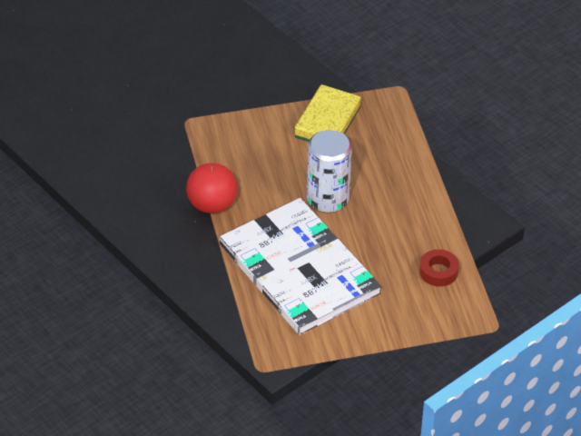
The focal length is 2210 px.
Is the sponge at <328, 113> nearer the camera than the spot at <494, 383> is?

No.

Depth estimate for the book at <300, 266>, please. No need to be exact.

3.3 metres.

Depth estimate for the can at <329, 171>, please. No need to be exact.

3.3 metres.

How far is it from the can at <329, 171> over to the sponge at <328, 113>? No need to be exact.

0.2 metres.

camera to the spot at <335, 94> distance pls
No need to be exact.

3.6 metres.

From the camera, how far is the spot at <463, 118>? No need to be exact.

4.8 metres.

What depth would a depth sensor at the camera report for the spot at <297, 299>? No need to be exact.

3.3 metres.

what is distance between the spot at <209, 137> and the spot at <297, 299>
No need to be exact.

0.4 metres.

